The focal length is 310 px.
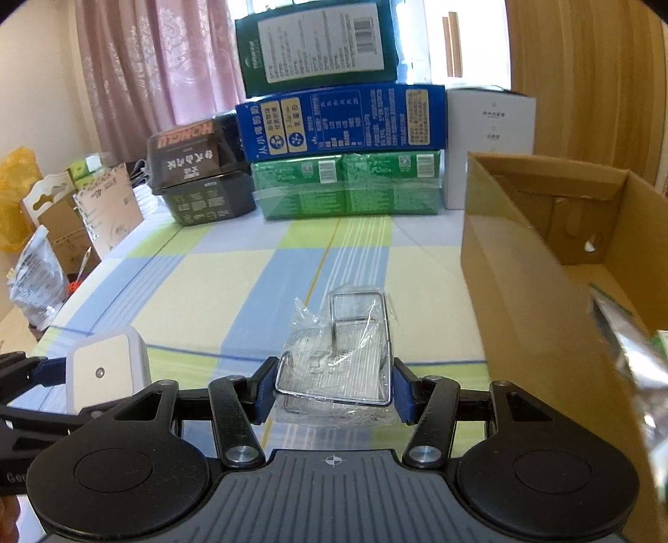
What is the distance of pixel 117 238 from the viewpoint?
3.388 feet

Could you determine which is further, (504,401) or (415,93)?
(415,93)

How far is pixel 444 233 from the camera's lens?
0.376 meters

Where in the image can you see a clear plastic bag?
(338, 364)

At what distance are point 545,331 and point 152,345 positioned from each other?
33.5cm

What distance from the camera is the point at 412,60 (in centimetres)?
124.1

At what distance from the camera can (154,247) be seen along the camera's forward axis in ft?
1.510

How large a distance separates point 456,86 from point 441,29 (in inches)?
25.28

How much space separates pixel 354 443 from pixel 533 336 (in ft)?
0.432

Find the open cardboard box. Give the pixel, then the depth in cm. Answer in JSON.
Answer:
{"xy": [543, 259], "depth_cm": 11.9}

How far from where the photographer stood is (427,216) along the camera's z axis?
41.4 centimetres

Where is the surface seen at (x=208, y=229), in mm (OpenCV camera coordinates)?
(-202, -98, 479)

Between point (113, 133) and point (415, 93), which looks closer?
point (415, 93)

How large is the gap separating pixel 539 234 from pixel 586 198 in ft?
0.231

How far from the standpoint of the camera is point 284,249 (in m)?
0.396

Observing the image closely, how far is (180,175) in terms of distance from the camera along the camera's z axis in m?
0.421

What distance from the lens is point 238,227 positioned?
465 millimetres

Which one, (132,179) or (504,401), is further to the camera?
(132,179)

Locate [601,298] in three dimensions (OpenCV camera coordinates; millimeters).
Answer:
(189, 7, 159)
